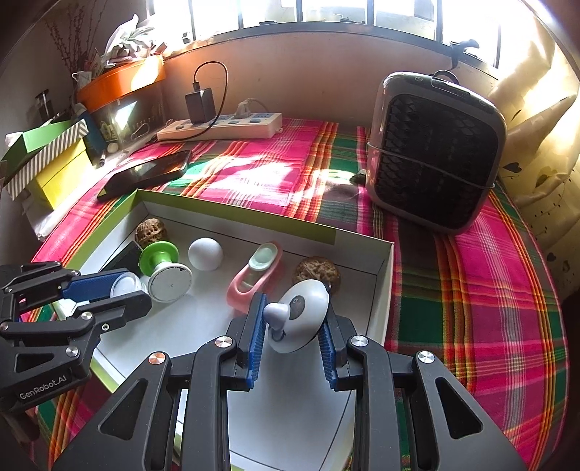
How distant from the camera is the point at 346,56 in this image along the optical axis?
30.5cm

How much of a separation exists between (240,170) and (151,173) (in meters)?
0.14

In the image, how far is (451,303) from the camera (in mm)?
133

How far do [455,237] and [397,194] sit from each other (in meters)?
0.08

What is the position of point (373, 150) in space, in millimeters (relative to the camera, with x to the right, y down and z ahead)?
(72, -79, 167)

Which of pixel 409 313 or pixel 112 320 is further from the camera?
pixel 409 313

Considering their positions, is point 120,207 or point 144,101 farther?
point 144,101

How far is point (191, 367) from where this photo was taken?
0.222ft

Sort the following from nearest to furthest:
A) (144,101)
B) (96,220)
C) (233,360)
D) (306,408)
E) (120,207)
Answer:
(233,360) → (306,408) → (120,207) → (96,220) → (144,101)

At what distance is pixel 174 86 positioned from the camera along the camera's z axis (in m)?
0.43

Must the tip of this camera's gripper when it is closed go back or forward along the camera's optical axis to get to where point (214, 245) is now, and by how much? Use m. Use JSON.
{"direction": "forward", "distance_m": 0.021}

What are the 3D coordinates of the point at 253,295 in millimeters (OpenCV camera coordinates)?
(-18, 27, 114)

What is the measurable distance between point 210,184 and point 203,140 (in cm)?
17.5

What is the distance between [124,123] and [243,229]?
0.51 meters

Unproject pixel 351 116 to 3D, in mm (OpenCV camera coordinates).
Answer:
(130, -260, 391)

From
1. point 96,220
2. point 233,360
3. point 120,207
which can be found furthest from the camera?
point 96,220

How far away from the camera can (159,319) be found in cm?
13.5

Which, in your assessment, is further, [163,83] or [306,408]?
[163,83]

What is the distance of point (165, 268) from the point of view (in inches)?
4.92

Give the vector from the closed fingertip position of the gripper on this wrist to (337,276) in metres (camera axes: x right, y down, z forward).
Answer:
(0.029, -0.017, 0.004)

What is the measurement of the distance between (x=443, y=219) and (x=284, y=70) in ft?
1.38

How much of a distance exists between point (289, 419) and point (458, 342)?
12.4cm

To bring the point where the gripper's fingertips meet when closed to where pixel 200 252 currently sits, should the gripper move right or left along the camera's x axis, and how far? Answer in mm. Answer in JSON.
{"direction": "left", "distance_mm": 62}

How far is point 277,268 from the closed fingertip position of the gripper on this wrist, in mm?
26

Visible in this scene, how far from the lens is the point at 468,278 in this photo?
0.475 ft

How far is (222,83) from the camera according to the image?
0.41 meters

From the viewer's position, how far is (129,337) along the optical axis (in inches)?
4.84
